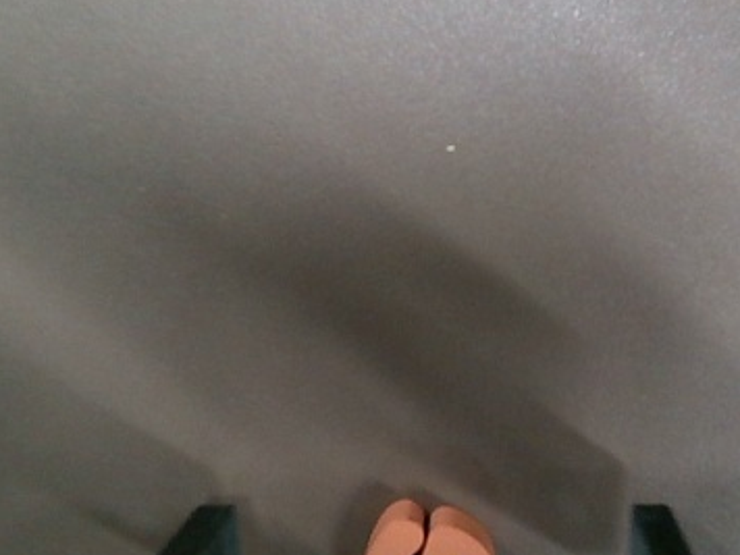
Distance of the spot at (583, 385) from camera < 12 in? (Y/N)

Y.

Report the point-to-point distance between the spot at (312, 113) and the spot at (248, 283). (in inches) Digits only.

1.3

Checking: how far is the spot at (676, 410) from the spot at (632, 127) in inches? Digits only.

2.1

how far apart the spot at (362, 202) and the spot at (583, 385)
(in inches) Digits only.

2.1

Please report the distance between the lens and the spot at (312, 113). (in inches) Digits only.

5.5

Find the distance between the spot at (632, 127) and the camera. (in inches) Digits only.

5.2

